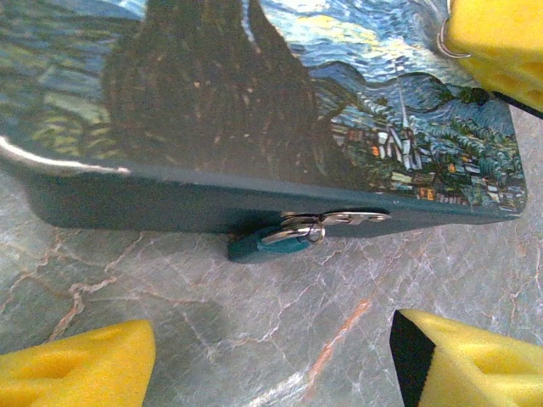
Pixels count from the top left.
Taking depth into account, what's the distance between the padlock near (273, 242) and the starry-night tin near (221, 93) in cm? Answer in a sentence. They're about 6.0 cm apart.
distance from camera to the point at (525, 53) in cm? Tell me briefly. Somewhere near 9.5 cm.
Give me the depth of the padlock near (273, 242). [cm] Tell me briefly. Roughly 11.5 cm.
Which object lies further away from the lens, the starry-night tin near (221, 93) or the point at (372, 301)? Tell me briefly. The point at (372, 301), by depth.
